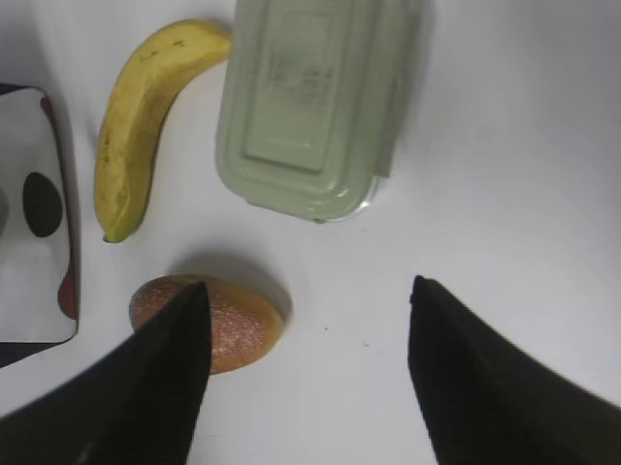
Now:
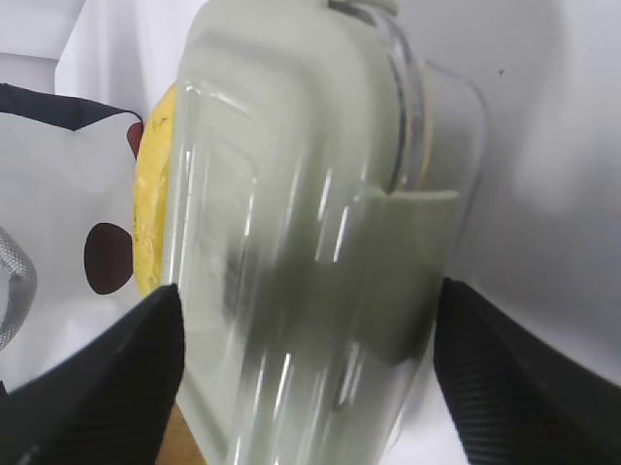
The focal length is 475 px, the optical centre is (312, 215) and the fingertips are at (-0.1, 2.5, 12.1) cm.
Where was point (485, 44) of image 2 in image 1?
out of view
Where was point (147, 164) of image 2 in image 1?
[126, 91]
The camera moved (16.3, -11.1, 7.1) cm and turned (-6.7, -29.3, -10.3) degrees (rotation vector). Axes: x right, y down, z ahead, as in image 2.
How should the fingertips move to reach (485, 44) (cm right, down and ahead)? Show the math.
Same point in image 1: out of view, so can't triangulate
Depth ≈ 12.9 cm
Right of the camera = (x - centre x) · depth / focal length = (485 - 312) · 12.9 / 475 = 4.7 cm
Down from the camera = (y - centre y) · depth / focal length = (44 - 215) · 12.9 / 475 = -4.6 cm
Offset = (right, down, depth) - fingertips = (4.7, -4.6, 12.9) - (-0.1, 2.5, 12.1) = (4.8, -7.1, 0.8) cm
Between the fingers? no
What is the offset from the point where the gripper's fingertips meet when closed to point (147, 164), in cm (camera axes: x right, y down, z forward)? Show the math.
Same point in image 1: (126, 91)
Lens distortion: small
With the camera's turn undone = (126, 91) rotated by (6.7, 29.3, 10.3) degrees = (405, 27)
Disparity in x = 405 - 147 = 258 px
Pixels from centre = 405 - 312 = 93 px
Depth = (focal length · move right - pixels from centre · move ahead) / disparity = (475 · 16.3 - 93 · 7.1) / 258 = (7742.5 - 660.3) / 258 = 7082.2 / 258 = 27.5 cm
Right of the camera = (x - centre x) · depth / focal length = (147 - 312) · 27.5 / 475 = -9.6 cm
Down from the camera = (y - centre y) · depth / focal length = (164 - 215) · 27.5 / 475 = -3.0 cm
Offset = (right, down, depth) - fingertips = (-9.6, -3.0, 27.5) - (-0.1, 2.5, 12.1) = (-9.5, -5.5, 15.4) cm
Between the fingers? no
